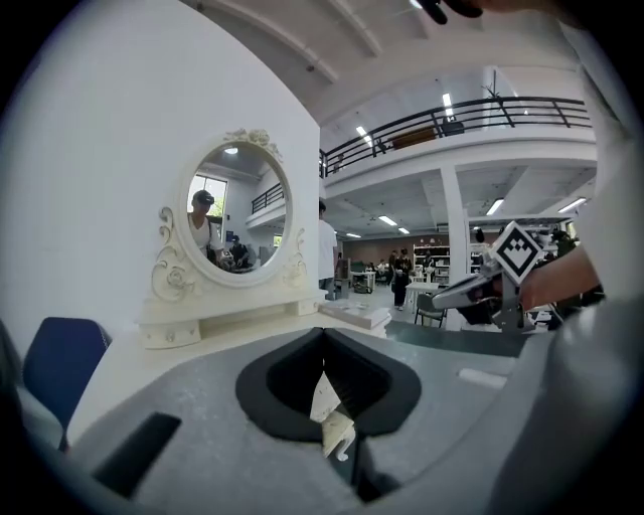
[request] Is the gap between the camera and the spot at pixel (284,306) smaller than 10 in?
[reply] No
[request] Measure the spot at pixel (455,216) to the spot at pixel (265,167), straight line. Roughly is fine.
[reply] 91 in
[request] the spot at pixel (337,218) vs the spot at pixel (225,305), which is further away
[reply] The spot at pixel (337,218)
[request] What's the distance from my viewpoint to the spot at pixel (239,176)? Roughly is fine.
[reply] 22 in
